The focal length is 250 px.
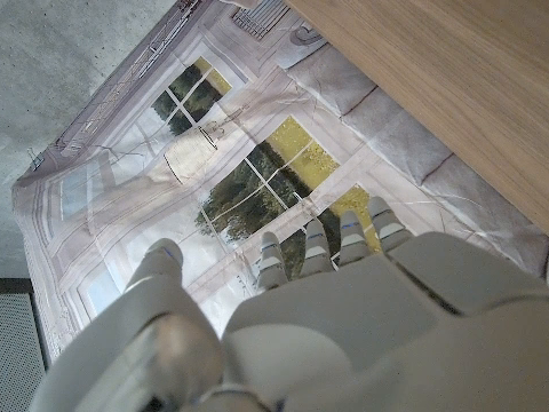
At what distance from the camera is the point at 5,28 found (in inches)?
26.66

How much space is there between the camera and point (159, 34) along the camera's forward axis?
0.752 metres

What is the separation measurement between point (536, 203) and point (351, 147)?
27.0cm

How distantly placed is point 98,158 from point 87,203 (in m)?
0.166

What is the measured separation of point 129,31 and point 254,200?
2.461ft

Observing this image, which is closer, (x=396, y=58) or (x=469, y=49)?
(x=469, y=49)

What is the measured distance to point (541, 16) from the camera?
0.753 feet

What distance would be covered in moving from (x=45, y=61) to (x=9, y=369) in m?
1.146

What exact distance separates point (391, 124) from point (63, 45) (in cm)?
94.2

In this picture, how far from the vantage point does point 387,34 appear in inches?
15.73

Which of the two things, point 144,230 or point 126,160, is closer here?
point 144,230

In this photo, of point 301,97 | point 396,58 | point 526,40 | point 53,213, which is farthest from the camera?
point 53,213

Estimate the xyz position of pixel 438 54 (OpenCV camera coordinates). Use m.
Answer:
(0.216, -0.183, 0.340)

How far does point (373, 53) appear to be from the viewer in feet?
1.477

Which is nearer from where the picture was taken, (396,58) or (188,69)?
(396,58)

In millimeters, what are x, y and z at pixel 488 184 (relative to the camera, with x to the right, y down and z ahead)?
(339, -30, 403)

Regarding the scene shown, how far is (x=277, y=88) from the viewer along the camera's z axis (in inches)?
23.39

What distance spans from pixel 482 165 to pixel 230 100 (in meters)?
0.520

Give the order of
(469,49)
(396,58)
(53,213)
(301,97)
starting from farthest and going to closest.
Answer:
(53,213) → (301,97) → (396,58) → (469,49)

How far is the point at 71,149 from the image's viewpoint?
0.789 metres

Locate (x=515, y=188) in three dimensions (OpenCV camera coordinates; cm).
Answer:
(34.3, -2.3, 36.3)

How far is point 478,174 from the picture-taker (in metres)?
0.406

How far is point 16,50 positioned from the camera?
0.720m
